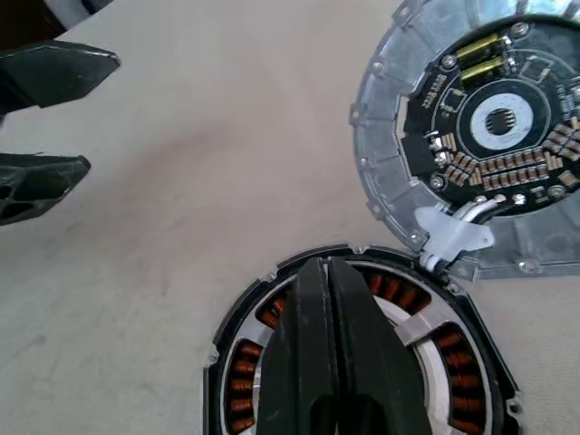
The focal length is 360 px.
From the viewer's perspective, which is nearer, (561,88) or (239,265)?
(561,88)

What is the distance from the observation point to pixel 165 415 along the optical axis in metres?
0.129

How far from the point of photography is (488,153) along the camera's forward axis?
99mm

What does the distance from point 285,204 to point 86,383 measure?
11.5cm

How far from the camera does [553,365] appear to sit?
0.104 metres

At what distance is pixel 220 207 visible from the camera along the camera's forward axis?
0.185m

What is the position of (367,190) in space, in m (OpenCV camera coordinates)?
(0.027, -0.008, 0.117)

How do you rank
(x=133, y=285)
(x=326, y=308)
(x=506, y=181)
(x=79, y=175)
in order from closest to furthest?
(x=326, y=308) → (x=506, y=181) → (x=79, y=175) → (x=133, y=285)

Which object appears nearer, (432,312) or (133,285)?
(432,312)

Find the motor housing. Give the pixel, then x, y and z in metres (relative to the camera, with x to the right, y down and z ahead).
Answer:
[244, 382], at (-0.013, 0.053, 0.112)

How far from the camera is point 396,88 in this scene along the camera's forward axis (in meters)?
0.110

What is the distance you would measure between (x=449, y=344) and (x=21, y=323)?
0.649 ft

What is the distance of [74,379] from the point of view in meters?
0.150

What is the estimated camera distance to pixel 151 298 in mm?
164

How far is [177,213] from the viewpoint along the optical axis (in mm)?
193

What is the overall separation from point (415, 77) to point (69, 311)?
0.183 m

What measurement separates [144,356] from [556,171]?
0.156 metres

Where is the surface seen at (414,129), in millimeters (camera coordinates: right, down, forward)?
(40, -27, 110)
